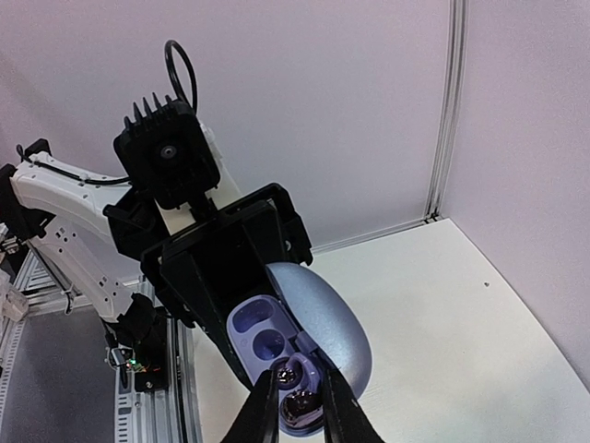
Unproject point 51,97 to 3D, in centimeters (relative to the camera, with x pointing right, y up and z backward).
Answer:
(-45.2, 22.7, -42.6)

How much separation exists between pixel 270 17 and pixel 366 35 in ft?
0.627

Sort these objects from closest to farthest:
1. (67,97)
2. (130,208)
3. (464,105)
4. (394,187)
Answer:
(130,208), (67,97), (464,105), (394,187)

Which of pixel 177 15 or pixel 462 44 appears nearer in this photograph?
pixel 177 15

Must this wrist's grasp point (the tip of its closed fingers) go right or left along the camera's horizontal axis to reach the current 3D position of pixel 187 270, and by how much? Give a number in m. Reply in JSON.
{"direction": "left", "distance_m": 0.057}

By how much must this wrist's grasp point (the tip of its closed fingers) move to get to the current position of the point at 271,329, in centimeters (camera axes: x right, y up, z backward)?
(-1.1, 1.0, -2.4)

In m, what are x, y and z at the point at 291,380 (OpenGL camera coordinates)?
(-0.002, -0.055, -0.100)

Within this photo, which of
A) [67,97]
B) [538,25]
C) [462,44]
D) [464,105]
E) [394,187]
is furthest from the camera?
[394,187]

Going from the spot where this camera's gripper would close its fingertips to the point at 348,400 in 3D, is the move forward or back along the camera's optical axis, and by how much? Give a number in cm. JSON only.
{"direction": "back", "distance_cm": 2.2}

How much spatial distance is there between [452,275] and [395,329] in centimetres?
20.3

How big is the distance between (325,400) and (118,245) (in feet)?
0.893

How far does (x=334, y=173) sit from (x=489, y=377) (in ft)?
1.781

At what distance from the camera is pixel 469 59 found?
1.828ft

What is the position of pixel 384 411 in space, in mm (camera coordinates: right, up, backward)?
(146, -315, -442)

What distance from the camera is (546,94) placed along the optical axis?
40.1 cm

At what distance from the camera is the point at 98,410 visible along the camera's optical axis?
447 mm

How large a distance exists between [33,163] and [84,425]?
48.8cm

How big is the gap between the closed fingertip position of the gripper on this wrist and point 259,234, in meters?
0.090

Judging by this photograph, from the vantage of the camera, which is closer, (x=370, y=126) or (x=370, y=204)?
(x=370, y=126)

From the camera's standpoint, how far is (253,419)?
6.4 cm

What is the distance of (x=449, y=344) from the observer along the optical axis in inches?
20.51

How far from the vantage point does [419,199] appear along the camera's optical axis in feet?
2.748

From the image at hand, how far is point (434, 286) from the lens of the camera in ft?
2.079

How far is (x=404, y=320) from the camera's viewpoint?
0.579 meters

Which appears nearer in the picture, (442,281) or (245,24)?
(245,24)

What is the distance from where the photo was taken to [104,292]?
42.5 cm

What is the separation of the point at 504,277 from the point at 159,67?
844 millimetres
